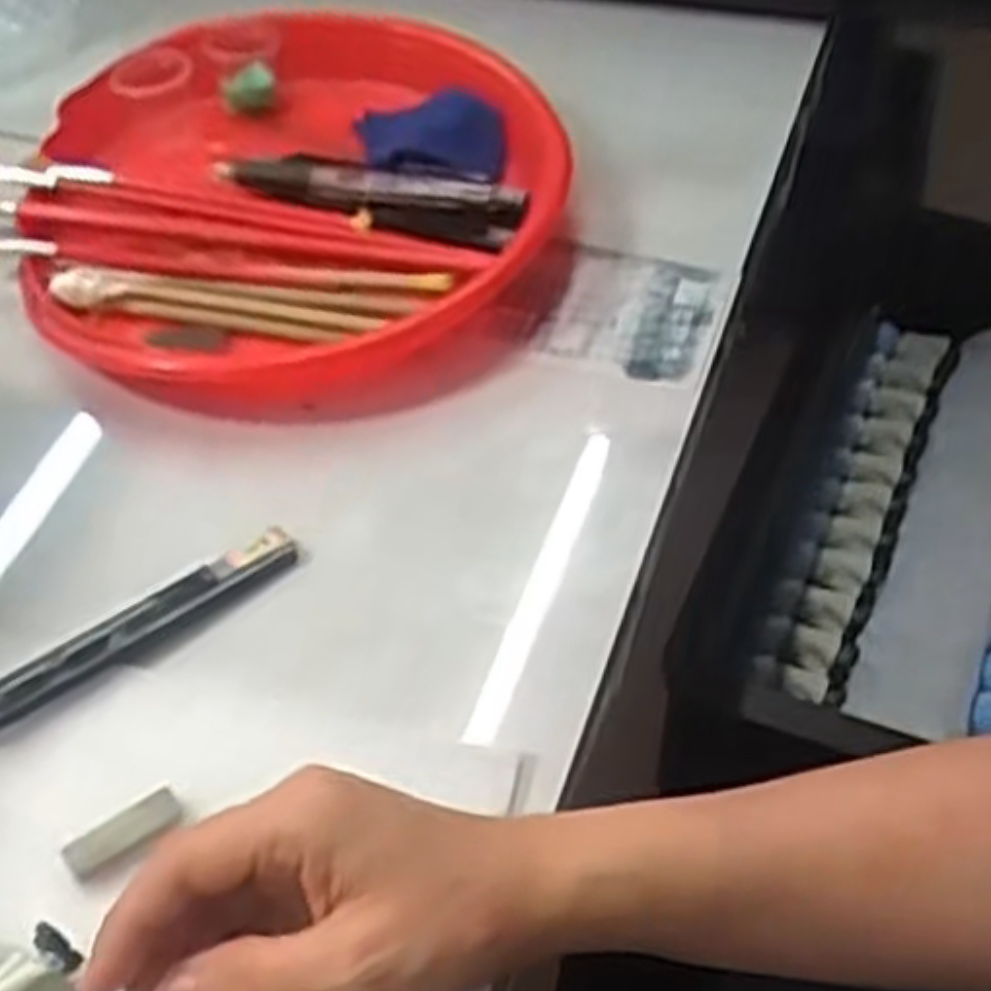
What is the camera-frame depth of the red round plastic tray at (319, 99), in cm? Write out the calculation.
Edges: (22, 268), (565, 268)
Real size across the line of sight ≈ 24.6 cm
Size in the image = 565 - 22 = 543 px
Focal length ≈ 1300 px
Distance = focal length × real size / size in the image = 1300 × 24.6 / 543 = 58.9 cm
